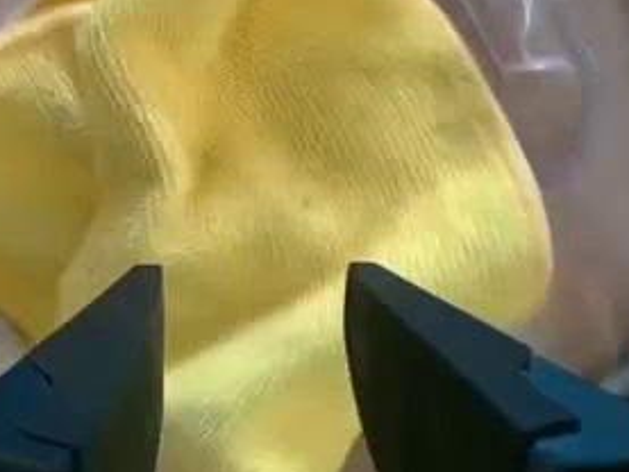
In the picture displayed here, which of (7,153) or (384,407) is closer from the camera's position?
(384,407)

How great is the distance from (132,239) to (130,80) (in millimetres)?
38

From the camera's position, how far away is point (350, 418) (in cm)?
18.4

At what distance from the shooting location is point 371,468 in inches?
10.67

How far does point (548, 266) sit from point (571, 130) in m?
0.080

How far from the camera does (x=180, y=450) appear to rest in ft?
0.564

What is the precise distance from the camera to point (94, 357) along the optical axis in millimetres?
73

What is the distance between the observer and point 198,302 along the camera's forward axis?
0.588 ft

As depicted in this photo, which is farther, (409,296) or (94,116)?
(94,116)

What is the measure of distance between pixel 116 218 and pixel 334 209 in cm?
5.3

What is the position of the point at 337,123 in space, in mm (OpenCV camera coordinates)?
(5, -28, 186)

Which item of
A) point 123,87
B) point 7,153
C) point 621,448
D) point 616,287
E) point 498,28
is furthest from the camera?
point 616,287

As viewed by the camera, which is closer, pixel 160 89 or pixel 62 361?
pixel 62 361

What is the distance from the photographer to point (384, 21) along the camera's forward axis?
0.188m

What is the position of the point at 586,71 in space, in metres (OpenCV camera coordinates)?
(0.086, -0.053, 0.248)

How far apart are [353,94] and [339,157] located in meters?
0.016

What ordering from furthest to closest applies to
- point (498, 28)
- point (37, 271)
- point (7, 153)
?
point (498, 28) → point (37, 271) → point (7, 153)

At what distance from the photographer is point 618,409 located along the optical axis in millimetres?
71

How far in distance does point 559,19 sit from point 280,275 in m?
0.130

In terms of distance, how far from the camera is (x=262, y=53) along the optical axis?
18.4 centimetres

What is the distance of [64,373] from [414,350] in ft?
0.123

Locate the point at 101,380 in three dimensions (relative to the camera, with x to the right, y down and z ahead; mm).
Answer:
(-20, 14, 69)

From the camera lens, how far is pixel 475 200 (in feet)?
0.606
